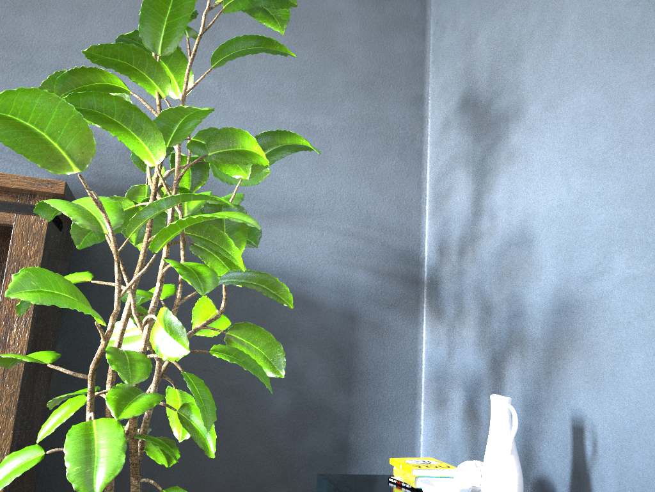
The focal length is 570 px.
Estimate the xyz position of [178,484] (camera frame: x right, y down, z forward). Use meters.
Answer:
(-0.52, 0.80, 1.97)

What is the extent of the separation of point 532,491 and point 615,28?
123 cm

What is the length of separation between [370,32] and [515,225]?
1.23 meters

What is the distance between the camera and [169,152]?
1672 millimetres

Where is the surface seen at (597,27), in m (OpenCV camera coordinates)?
(0.71, -0.60, 1.50)

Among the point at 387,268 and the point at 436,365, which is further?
the point at 387,268

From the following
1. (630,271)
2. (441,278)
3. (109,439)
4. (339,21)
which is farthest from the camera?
(339,21)

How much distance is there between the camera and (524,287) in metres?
1.68

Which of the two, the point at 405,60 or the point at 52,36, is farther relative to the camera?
the point at 405,60

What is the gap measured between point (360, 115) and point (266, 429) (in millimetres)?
1332

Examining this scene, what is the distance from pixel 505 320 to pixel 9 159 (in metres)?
1.79

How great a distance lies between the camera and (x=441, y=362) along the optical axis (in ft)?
7.03

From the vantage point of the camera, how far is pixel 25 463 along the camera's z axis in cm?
112

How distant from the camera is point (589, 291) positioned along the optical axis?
1.42m

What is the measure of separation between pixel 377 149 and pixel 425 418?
112cm

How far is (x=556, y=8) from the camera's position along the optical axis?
1681mm

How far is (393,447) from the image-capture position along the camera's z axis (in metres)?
2.19

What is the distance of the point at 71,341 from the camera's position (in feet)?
6.44

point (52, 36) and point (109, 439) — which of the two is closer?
point (109, 439)

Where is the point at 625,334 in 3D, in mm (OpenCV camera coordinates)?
(676, 179, 1288)

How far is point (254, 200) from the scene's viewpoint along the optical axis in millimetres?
2231

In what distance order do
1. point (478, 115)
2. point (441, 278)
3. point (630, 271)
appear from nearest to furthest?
point (630, 271) → point (478, 115) → point (441, 278)

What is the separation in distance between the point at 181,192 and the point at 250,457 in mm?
1029
